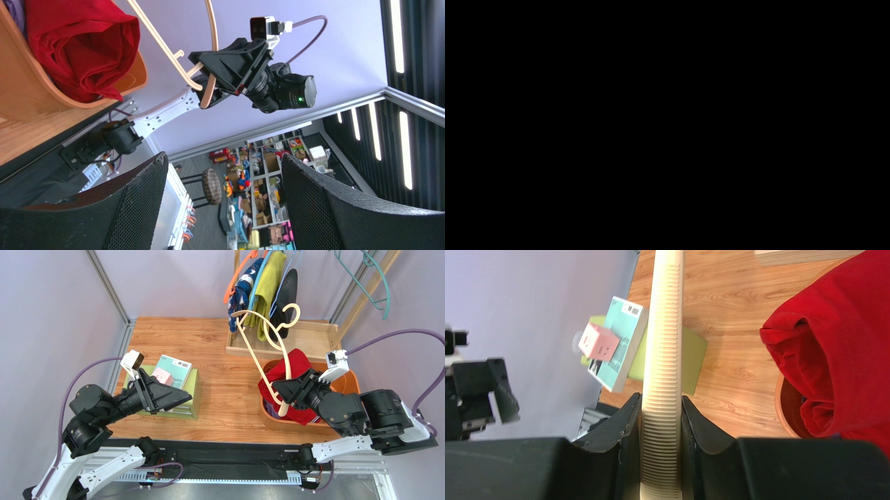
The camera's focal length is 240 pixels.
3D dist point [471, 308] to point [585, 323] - 338 mm
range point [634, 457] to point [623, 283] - 1001 mm
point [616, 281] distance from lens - 968 mm
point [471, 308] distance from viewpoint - 638 mm
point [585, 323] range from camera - 885 mm
